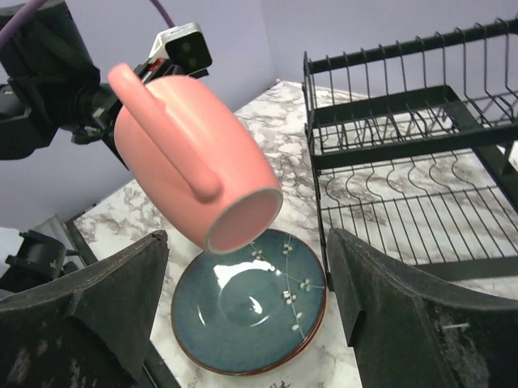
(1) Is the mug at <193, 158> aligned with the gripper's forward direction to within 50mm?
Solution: Yes
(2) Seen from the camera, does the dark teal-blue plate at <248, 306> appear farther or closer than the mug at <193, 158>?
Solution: farther
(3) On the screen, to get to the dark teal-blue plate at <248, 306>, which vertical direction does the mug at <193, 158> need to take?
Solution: down
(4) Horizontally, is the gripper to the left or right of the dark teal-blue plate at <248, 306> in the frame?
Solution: right
